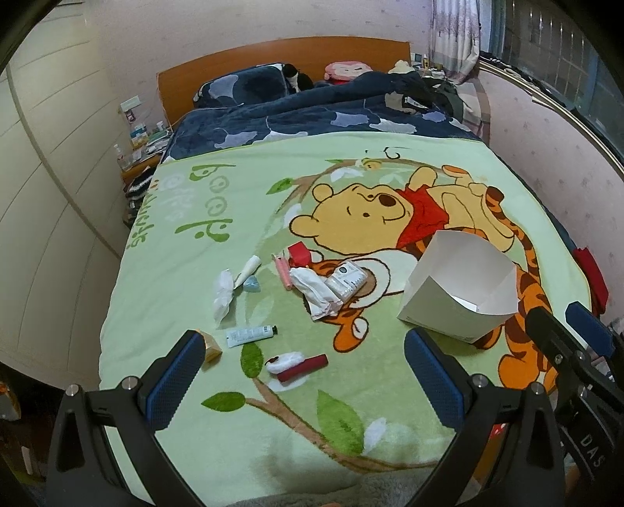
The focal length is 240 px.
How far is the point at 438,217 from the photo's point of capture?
0.639 m

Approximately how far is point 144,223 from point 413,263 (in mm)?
884

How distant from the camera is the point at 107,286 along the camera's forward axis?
39.75 inches

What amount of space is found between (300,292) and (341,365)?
0.626 feet

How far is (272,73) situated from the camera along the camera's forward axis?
1.220 meters

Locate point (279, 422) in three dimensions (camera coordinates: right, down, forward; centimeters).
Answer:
(-4.9, 31.0, 38.5)

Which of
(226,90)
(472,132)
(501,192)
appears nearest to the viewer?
(501,192)

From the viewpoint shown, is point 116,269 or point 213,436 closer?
point 213,436

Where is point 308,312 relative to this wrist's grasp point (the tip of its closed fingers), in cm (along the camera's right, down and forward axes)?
(0.6, 7.9, 38.9)

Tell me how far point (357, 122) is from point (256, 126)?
508mm

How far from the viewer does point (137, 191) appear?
1204mm

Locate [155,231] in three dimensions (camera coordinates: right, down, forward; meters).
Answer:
(-0.504, -0.098, 0.691)

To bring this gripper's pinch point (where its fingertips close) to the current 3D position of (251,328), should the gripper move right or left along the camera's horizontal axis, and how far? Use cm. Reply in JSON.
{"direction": "left", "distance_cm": 11.8}

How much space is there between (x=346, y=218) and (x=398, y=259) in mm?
187

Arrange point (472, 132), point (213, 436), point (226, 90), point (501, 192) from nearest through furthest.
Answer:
1. point (213, 436)
2. point (501, 192)
3. point (472, 132)
4. point (226, 90)

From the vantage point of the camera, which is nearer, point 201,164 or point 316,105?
point 201,164

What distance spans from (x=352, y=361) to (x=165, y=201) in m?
0.822

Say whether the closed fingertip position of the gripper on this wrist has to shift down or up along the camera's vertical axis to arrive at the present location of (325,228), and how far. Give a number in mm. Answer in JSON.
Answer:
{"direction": "up", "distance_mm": 123}

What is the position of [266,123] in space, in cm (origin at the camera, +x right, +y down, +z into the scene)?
(-20.1, -70.4, 107.6)

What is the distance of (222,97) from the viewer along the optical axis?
127.5 centimetres

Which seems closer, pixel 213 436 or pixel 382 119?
pixel 213 436

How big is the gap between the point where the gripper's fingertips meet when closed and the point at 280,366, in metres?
0.338

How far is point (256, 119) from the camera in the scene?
112.7cm

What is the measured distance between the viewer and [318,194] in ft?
2.380

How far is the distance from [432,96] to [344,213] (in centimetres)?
123.4

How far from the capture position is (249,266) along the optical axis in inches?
23.18

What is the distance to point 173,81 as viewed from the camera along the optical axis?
3.916 ft
